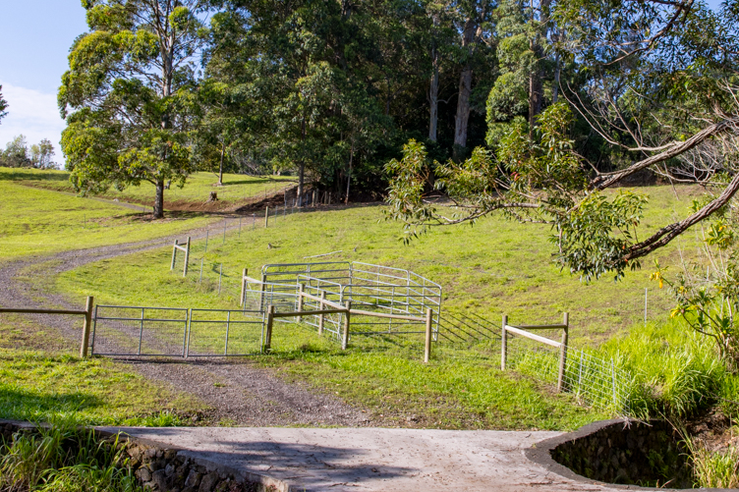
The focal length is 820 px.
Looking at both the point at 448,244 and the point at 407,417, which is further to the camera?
the point at 448,244

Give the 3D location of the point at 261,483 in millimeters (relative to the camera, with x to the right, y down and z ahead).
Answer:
(-957, 2150, 7886)

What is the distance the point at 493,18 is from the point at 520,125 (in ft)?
121

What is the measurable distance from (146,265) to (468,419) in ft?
56.5

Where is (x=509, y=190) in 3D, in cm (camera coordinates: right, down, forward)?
(138, -55, 797)

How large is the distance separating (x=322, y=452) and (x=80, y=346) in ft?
25.2

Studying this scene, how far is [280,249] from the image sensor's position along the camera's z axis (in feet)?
93.6

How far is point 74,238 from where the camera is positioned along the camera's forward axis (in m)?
33.7

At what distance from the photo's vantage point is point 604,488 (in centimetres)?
831

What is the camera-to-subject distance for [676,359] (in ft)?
39.0

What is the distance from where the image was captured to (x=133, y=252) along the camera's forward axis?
28780 mm

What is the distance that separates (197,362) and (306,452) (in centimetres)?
593

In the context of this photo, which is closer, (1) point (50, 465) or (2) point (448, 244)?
(1) point (50, 465)

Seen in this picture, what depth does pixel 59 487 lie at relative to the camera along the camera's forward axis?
26.2 feet

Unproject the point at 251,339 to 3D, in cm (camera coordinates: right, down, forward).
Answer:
(-235, 185, 1723)

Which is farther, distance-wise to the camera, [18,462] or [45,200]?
[45,200]

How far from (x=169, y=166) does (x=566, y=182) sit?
30.2 meters

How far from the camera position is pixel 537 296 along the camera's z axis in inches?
845

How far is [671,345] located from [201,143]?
27.8 m

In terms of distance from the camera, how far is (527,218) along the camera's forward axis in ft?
27.2

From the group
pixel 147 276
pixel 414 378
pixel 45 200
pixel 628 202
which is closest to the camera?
pixel 628 202

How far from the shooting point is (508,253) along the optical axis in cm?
2639

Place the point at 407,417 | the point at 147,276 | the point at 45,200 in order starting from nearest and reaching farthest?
the point at 407,417, the point at 147,276, the point at 45,200
